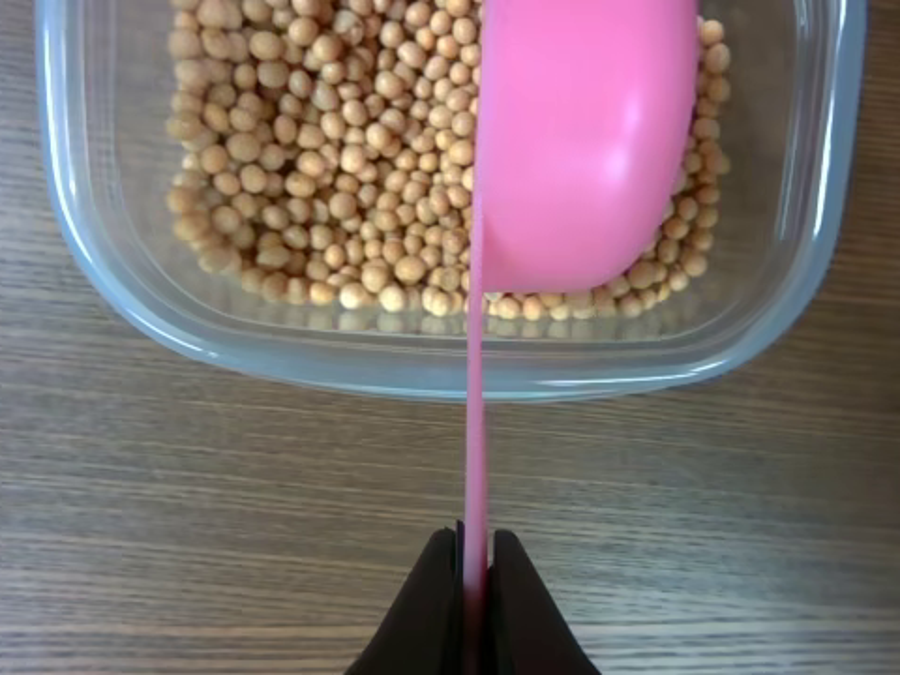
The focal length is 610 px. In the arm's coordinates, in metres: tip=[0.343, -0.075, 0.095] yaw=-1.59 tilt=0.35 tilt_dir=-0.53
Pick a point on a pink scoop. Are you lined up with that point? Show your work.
Pink scoop: at (585, 130)
Spot straight below the gripper: (419, 400)
Error right in the picture ≈ 0.017 m
Error up in the picture ≈ 0.066 m
Picture right, in the arm's axes = (cos(yaw), sin(yaw)) = (cos(-1.59), sin(-1.59)) = (-0.019, -1.000)
Picture up, in the arm's axes = (-sin(yaw), cos(yaw)) = (1.000, -0.019)
Move = error right * picture right + error up * picture up = 0.017 * (-0.019, -1.000) + 0.066 * (1.000, -0.019) = (0.066, -0.018) m
New position = tip + move = (0.343, -0.075) + (0.066, -0.018) = (0.409, -0.093) m
Length of the move = sqrt(0.066^2 + (-0.018)^2) = 0.068 m
Lined up (within 0.02 m)? 0.068 >= 0.02, so no
